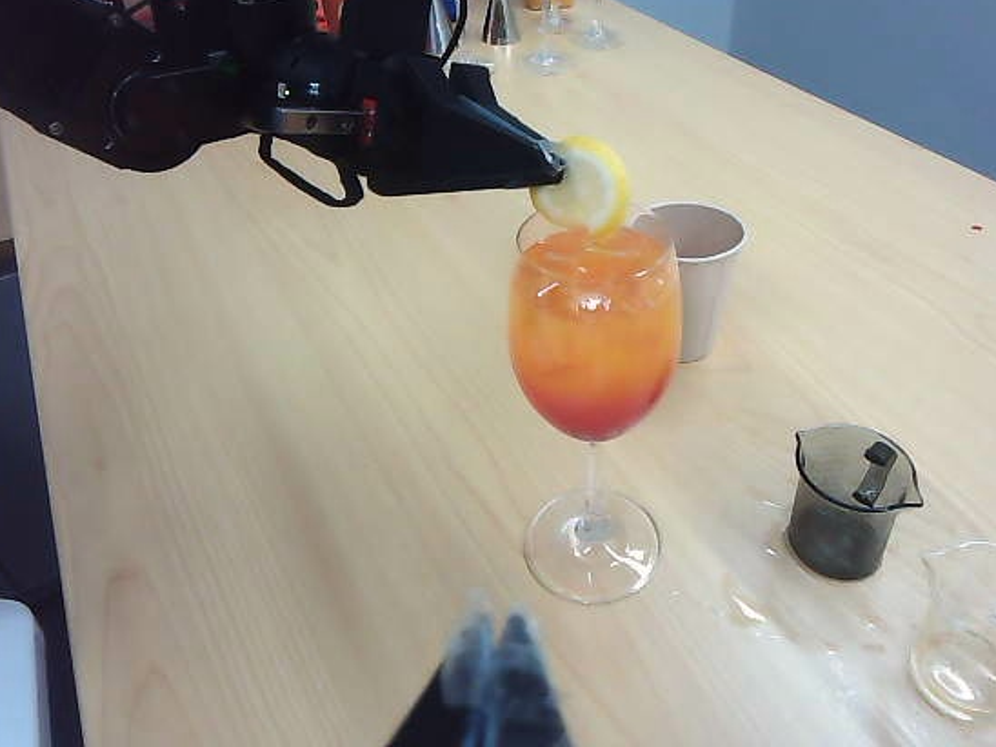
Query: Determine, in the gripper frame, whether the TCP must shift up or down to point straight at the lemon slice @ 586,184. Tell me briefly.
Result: The gripper should go down.
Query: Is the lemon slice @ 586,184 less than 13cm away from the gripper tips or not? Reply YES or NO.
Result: NO
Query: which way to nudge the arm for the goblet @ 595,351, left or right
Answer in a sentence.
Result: In the photo, the goblet @ 595,351 is found to the right of the gripper.
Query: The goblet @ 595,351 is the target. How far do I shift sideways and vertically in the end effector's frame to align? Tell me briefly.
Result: Go 1.2cm right and 10.6cm down.
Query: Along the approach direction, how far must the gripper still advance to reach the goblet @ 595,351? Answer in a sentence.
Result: Depth-wise, along the approach, the goblet @ 595,351 lies in front of the fingers by 21.1cm.
